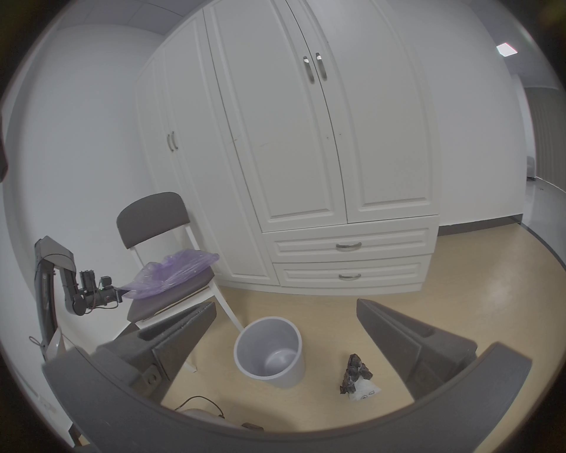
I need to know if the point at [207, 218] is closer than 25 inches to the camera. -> No.
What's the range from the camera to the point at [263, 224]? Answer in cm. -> 72.6 centimeters.
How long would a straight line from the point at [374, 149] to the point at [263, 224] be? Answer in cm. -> 55.8 centimeters.
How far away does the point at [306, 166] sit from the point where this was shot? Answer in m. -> 0.551 meters.
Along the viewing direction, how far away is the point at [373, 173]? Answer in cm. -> 48.5 centimeters.
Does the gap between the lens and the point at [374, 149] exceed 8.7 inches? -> Yes.
